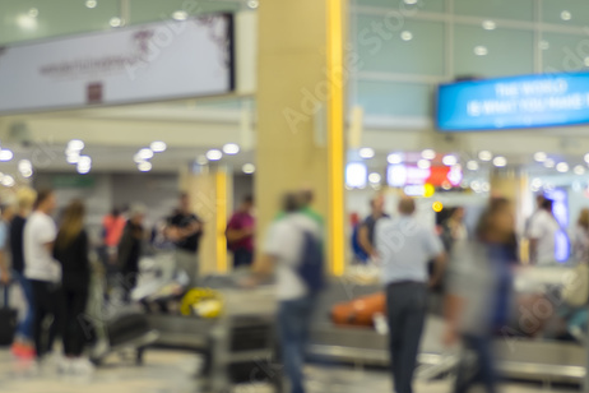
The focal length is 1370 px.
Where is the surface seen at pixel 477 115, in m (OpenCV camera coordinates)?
(3.70, -1.63, 27.79)

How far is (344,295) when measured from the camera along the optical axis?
48.8 feet

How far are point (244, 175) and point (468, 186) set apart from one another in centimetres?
640

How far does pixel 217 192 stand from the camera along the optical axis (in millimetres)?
33950

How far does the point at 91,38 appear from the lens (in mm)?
21208

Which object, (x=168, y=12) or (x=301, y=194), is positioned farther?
(x=168, y=12)

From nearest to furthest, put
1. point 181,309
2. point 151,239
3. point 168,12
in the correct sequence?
point 181,309
point 168,12
point 151,239

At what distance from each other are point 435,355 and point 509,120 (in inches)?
565

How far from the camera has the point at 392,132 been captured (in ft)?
93.5

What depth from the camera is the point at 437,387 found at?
12.0 meters

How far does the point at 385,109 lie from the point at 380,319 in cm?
1571

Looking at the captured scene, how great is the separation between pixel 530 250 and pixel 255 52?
4.87 meters

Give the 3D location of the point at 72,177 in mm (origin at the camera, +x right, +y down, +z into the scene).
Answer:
(-5996, -497, 36771)

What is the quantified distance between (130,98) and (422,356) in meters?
8.63

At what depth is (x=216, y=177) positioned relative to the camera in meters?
33.9

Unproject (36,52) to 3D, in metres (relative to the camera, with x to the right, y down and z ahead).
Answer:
(-4.22, -2.34, 22.37)

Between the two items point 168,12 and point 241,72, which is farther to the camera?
point 168,12

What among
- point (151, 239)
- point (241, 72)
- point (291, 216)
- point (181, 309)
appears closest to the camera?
point (291, 216)

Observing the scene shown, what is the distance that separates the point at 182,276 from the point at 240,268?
2990 mm

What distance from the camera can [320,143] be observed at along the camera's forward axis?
16181 mm

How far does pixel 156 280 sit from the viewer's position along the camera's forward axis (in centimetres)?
1596

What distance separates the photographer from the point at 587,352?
10749 millimetres

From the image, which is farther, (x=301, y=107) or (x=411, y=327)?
(x=301, y=107)
